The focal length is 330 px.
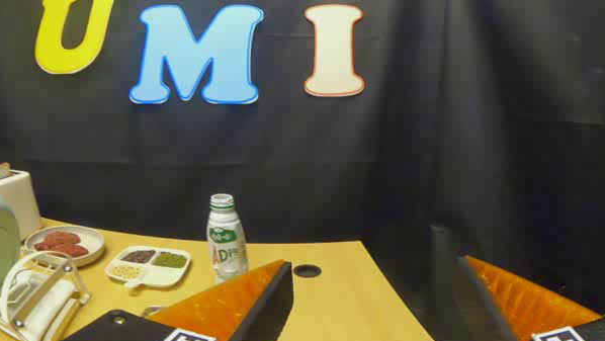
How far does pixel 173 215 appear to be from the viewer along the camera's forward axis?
0.861 metres

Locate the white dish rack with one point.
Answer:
[13,304]

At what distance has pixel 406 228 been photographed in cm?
94.5

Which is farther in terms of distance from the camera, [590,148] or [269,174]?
[269,174]

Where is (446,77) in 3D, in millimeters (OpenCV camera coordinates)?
(402, -302, 838)

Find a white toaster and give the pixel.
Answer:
(2, 193)

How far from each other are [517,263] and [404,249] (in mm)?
383

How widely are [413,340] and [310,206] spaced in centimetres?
57.0

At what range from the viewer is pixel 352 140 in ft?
2.951

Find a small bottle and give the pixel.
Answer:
(225, 239)

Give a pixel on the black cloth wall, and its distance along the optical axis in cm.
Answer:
(584, 91), 44.5 cm

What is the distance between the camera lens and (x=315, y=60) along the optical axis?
86.5 cm

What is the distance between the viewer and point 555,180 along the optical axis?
1.718 ft

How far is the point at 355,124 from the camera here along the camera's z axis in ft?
2.939

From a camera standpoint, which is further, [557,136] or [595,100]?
[557,136]

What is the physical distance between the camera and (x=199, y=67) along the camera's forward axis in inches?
32.50

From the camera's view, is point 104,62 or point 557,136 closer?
point 557,136

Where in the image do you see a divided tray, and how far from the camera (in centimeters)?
(150, 265), 56.6 centimeters

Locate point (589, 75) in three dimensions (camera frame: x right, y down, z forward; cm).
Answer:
(53.6, -19.8, 42.9)

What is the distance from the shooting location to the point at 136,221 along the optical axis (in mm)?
847

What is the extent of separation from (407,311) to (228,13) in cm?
90.2

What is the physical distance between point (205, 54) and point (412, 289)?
98.0cm
